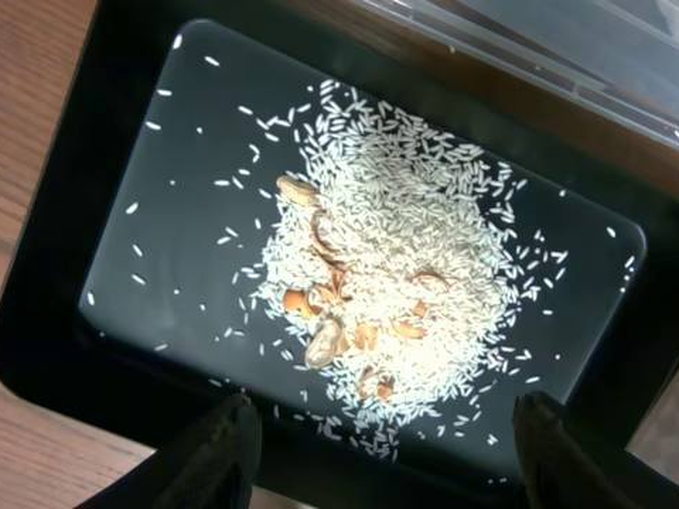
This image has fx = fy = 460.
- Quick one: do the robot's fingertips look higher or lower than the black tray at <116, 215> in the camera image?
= lower
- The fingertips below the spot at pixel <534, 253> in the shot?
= yes
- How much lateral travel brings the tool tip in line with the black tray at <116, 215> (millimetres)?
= 124 left
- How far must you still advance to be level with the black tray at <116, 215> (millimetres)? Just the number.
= 129
